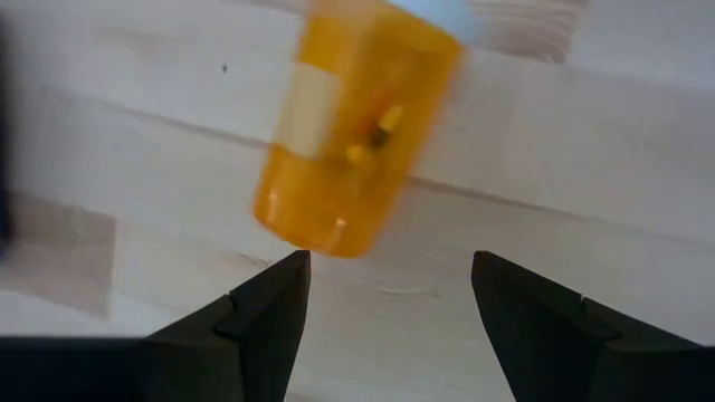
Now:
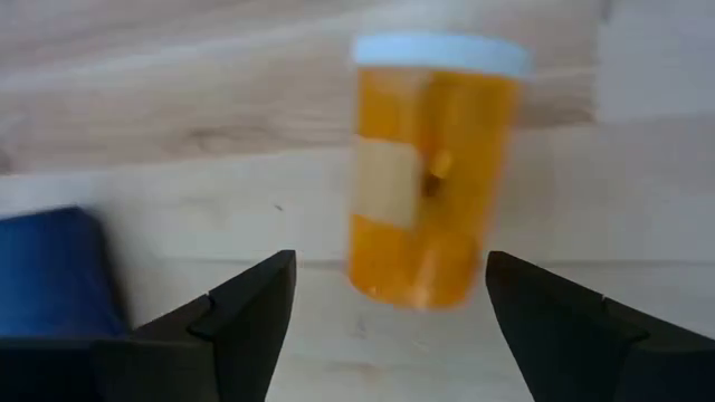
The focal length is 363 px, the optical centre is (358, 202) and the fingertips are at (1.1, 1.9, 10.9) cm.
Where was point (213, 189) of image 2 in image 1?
[152, 28]
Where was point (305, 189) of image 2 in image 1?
[255, 56]
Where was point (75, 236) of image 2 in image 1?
out of view
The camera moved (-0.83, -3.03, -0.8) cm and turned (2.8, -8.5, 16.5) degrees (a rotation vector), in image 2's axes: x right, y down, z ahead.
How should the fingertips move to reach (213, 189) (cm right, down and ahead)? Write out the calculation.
In image 1: (152, 28)
Lens distortion: small
Corrected for the turn = (152, 28) rotated by (-2.8, 8.5, -16.5) degrees = (187, 113)
Shift in y = 113 - 189 = -76 px
Pixels from centre = 113 - 202 = -89 px
Depth = (focal length × move down - pixels from centre × move ahead) / shift = (363 × (-3.03) - (-89) × (-0.8)) / (-76) = (-1099.89 - 71.2) / (-76) = -1171.09 / (-76) = 15.4 cm
Right of the camera = (x - centre x) × depth / focal length = (213 - 358) × 15.4 / 363 = -6.2 cm
Down from the camera = (y - centre y) × depth / focal length = (189 - 202) × 15.4 / 363 = -0.6 cm
From the fingertips = (right, down, depth) - fingertips = (-6.2, -0.6, 15.4) - (1.1, 1.9, 10.9) = (-7.3, -2.5, 4.5) cm
Between the fingers? no
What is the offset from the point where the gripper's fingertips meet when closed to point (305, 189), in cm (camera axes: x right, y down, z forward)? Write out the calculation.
In image 1: (255, 56)
Lens distortion: small
Corrected for the turn = (255, 56) rotated by (-2.8, 8.5, -16.5) degrees = (279, 107)
Shift in y = 107 - 189 = -82 px
Pixels from centre = 107 - 202 = -95 px
Depth = (focal length × move down - pixels from centre × move ahead) / shift = (363 × (-3.03) - (-95) × (-0.8)) / (-82) = (-1099.89 - 76) / (-82) = -1175.89 / (-82) = 14.3 cm
Right of the camera = (x - centre x) × depth / focal length = (305 - 358) × 14.3 / 363 = -2.1 cm
Down from the camera = (y - centre y) × depth / focal length = (189 - 202) × 14.3 / 363 = -0.5 cm
From the fingertips = (right, down, depth) - fingertips = (-2.1, -0.5, 14.3) - (1.1, 1.9, 10.9) = (-3.2, -2.4, 3.4) cm
Between the fingers? no
